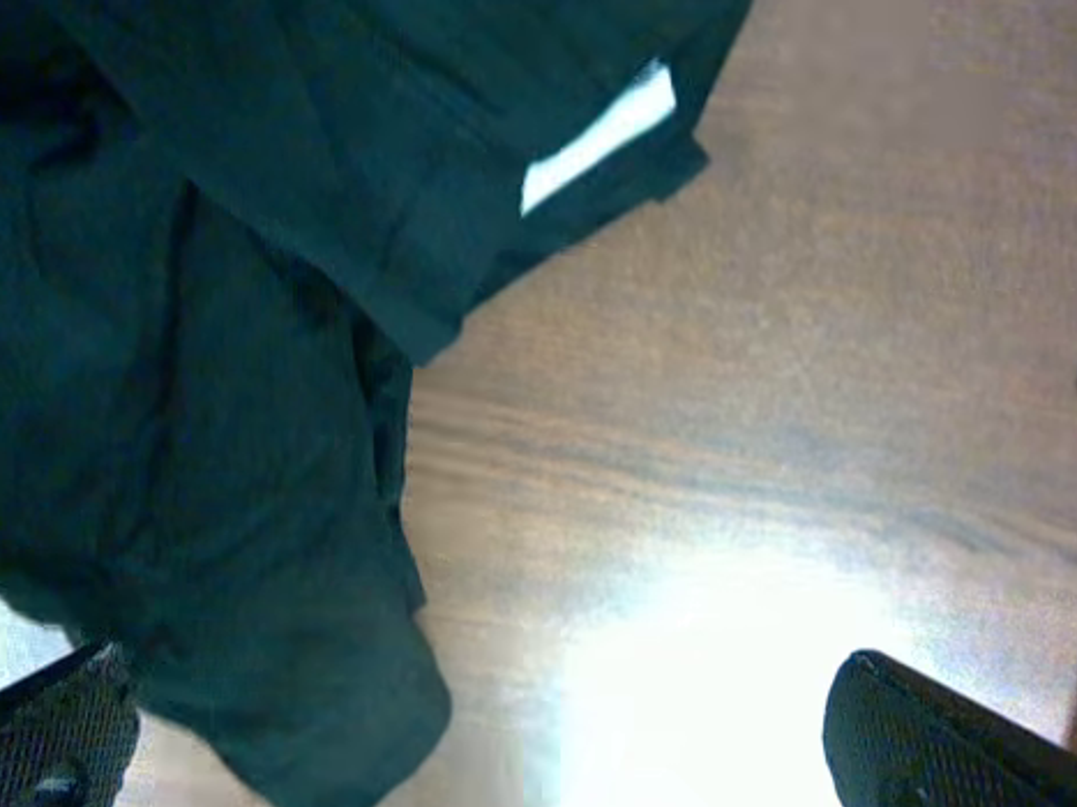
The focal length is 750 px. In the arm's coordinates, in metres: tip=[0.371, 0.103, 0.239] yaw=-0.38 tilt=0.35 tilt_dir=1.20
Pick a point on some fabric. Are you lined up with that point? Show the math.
Fabric: at (125, 245)
Going straight down, the gripper lands at: (485, 448)
Error right in the picture ≈ -0.139 m
Error up in the picture ≈ 0.084 m
Picture right, in the arm's axes = (cos(yaw), sin(yaw)) = (cos(-0.38), sin(-0.38)) = (0.929, -0.371)
Picture up, in the arm's axes = (-sin(yaw), cos(yaw)) = (0.371, 0.929)
Move = error right × picture right + error up × picture up = -0.139 × (0.929, -0.371) + 0.084 × (0.371, 0.929) = (-0.098, 0.130) m
Target = tip + move = (0.371, 0.103) + (-0.098, 0.130) = (0.273, 0.233) m
Distance to move = √((-0.098)² + 0.130²) = 0.163 m
Lined up (within 0.02 m)? 0.163 ≥ 0.02, so no
